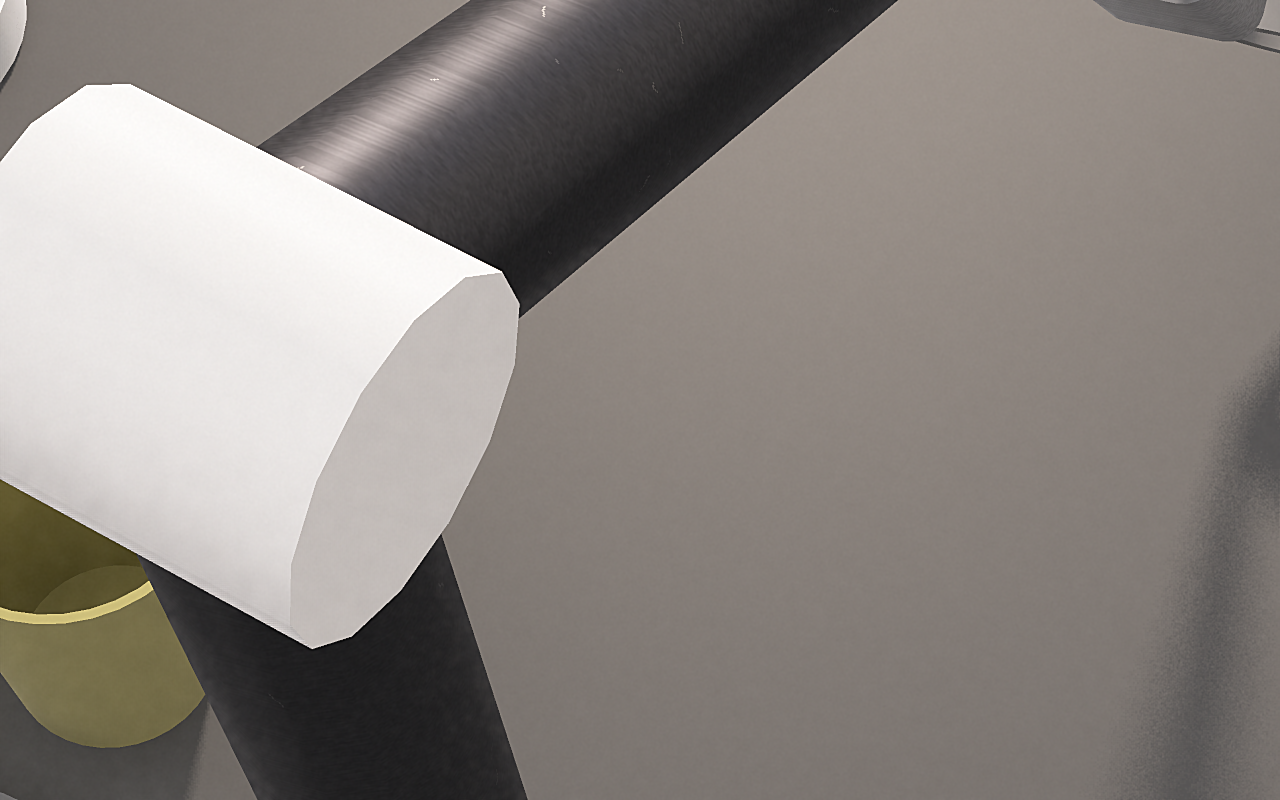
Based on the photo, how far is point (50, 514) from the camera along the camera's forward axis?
124.0 cm

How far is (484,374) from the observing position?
65.1 centimetres

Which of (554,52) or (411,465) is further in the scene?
(554,52)

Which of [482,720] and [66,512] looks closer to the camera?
[66,512]

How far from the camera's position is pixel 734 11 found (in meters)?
0.756

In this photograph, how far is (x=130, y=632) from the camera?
3.816 feet

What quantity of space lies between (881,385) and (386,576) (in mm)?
652

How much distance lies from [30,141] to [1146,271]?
0.724 meters

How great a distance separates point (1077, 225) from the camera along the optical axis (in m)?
1.321

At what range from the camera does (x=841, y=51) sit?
135.8 centimetres

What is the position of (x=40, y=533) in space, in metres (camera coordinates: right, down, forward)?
(-0.178, 0.040, 1.244)

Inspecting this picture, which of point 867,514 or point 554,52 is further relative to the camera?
point 867,514

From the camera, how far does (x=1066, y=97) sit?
1.345 m

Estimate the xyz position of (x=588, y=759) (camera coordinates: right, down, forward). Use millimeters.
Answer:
(-15, 106, 1234)

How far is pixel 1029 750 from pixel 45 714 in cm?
28.9

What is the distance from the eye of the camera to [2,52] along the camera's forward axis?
1353 mm

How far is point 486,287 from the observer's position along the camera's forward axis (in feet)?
2.082

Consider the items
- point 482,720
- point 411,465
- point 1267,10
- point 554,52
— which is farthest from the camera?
point 1267,10

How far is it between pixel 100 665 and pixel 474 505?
0.489 ft

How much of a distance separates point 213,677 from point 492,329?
0.343ft

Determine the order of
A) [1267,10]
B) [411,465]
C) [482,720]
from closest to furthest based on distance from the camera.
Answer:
[411,465]
[482,720]
[1267,10]

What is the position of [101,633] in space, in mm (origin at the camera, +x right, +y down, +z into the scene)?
(-149, 64, 1156)

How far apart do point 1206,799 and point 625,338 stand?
0.766 feet
